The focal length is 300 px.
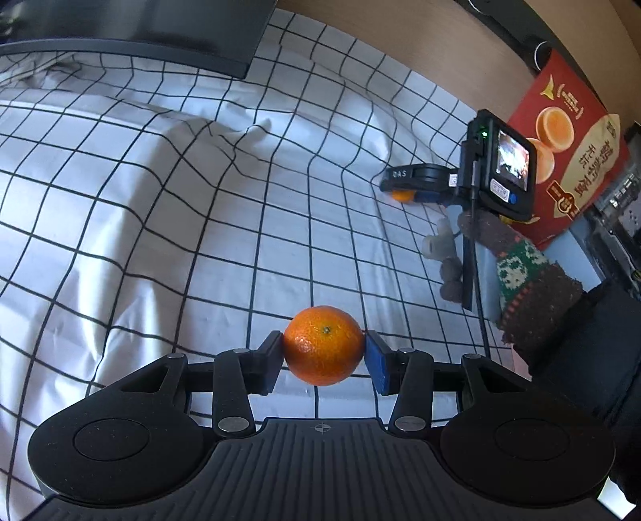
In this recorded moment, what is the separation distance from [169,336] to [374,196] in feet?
0.976

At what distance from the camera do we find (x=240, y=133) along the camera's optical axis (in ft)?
0.983

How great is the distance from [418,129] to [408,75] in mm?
92

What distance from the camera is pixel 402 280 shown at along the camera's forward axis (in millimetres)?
294

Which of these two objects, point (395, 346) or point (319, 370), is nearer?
point (319, 370)

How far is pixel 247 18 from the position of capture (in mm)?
196

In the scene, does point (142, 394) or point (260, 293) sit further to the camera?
point (260, 293)

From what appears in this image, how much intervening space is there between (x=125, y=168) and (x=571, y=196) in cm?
60.4

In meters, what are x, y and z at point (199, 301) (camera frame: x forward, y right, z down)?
(0.188, -0.081, 0.024)

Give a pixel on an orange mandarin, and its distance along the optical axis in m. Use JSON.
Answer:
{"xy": [323, 345], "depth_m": 0.126}

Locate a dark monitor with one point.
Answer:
(132, 31)

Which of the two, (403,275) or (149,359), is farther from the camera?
(403,275)

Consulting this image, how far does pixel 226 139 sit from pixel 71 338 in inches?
9.58

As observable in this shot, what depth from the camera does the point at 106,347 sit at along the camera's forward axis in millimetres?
134

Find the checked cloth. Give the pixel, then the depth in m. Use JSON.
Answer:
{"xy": [160, 200], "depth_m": 0.198}

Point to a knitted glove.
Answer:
(521, 268)

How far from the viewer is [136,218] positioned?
0.575 feet

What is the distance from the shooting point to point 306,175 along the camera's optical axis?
0.338 m

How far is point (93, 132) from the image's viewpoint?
175 millimetres

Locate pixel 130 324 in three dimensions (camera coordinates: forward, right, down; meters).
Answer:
(0.149, -0.112, 0.035)

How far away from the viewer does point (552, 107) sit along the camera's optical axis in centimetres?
29.6
